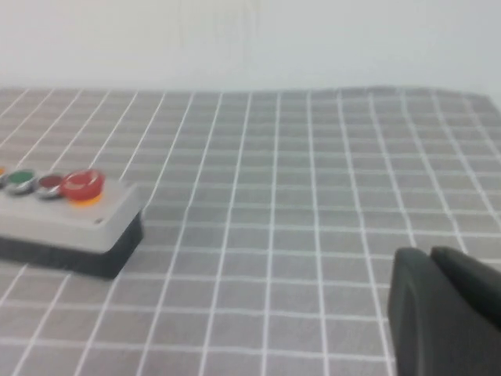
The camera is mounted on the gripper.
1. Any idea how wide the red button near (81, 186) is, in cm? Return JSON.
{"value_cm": 3.5}
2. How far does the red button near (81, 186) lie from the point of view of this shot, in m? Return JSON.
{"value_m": 0.428}
